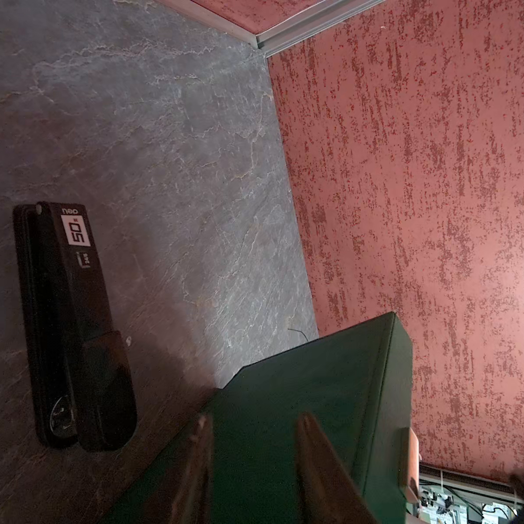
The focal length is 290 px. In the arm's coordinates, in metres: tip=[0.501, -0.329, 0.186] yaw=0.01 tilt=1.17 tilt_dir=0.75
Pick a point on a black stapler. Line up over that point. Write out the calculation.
Black stapler: pixel (82, 390)
Going straight down, the gripper lands at: (11, 379)
Gap right in the image ≈ 0.017 m
Gap up in the image ≈ -0.004 m
Image right, in the arm's axes = (cos(yaw), sin(yaw)) = (cos(0.01), sin(0.01)) = (1.000, 0.010)
Image up, in the arm's axes = (-sin(yaw), cos(yaw)) = (-0.010, 1.000)
Move = gap right × image right + gap up × image up = 0.017 × (1.000, 0.010) + (-0.004) × (-0.010, 1.000) = (0.017, -0.004) m
New position = tip + move = (0.501, -0.329) + (0.017, -0.004) = (0.518, -0.333) m
Distance to move = √(0.017² + (-0.004)²) = 0.017 m
Already lined up (within 0.02 m)? 0.017 < 0.02, so yes
